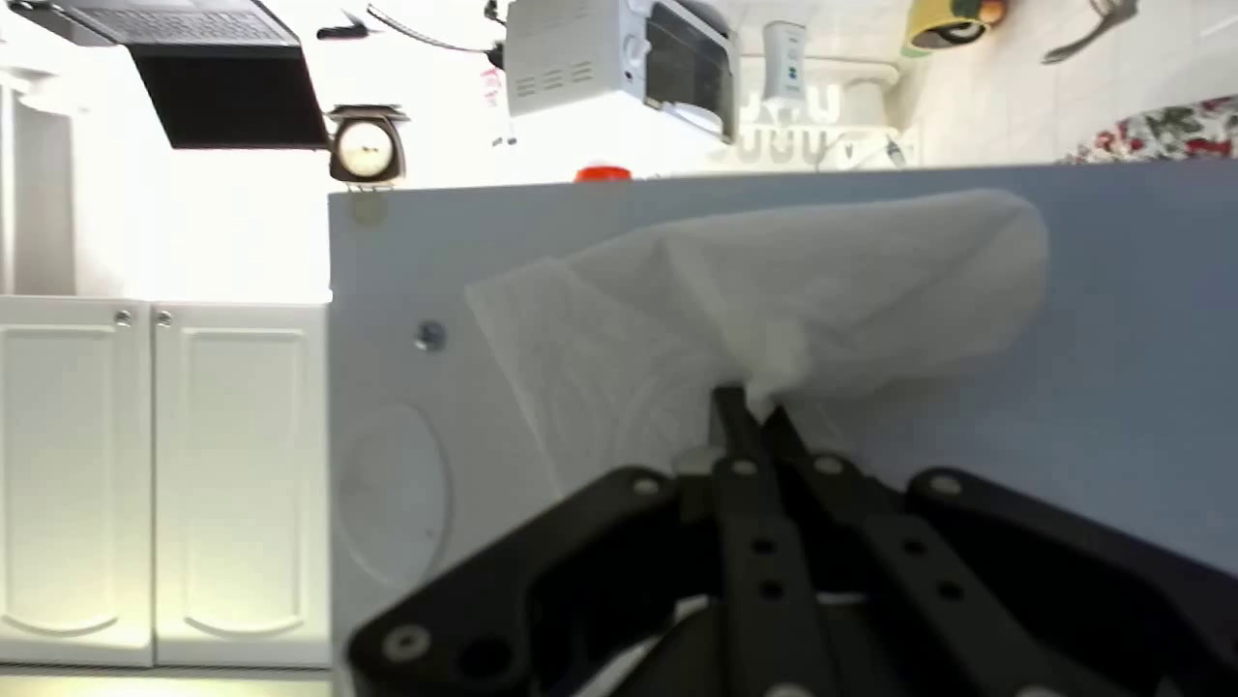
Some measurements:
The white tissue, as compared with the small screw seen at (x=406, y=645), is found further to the right in the image.
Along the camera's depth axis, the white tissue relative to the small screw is farther.
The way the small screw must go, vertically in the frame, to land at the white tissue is up.
